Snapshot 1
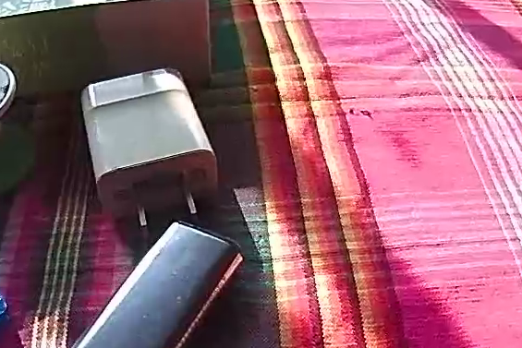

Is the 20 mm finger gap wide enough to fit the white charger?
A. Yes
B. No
B.
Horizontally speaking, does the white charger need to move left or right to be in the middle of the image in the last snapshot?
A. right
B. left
A.
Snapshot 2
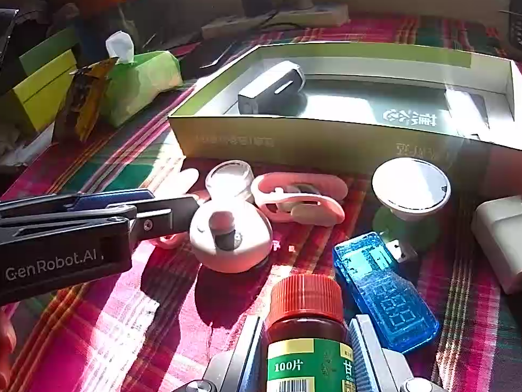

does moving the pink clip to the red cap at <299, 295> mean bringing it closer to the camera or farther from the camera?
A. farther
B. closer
B.
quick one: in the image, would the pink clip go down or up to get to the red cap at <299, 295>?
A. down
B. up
A.
